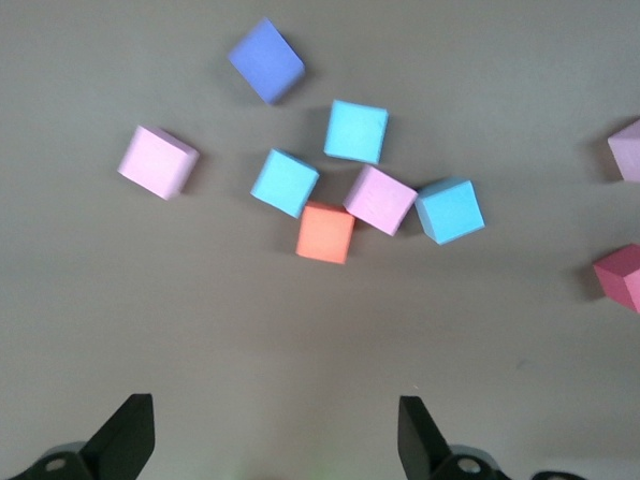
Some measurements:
Drawing a vertical line through the orange cube at (325, 231), how many of the light blue foam cube at (447, 206) and the orange cube at (325, 231) lie strictly to its right in the picture: one or none?
one

Which side of the light blue block at (285, 183), left or right from the camera's view, is nearer to the light blue foam cube at (447, 206) for a hand to reach in?
right

